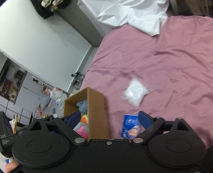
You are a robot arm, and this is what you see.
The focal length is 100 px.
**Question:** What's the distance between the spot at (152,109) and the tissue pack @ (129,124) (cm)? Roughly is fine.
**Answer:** 7 cm.

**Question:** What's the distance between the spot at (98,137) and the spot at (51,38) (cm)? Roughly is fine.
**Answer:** 138 cm.

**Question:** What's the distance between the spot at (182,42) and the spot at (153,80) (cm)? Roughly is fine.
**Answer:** 19 cm.

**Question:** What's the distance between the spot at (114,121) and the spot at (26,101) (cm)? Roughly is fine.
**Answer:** 240 cm.

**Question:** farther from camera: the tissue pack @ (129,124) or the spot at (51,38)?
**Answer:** The spot at (51,38).

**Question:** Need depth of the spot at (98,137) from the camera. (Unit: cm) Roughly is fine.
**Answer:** 25 cm.

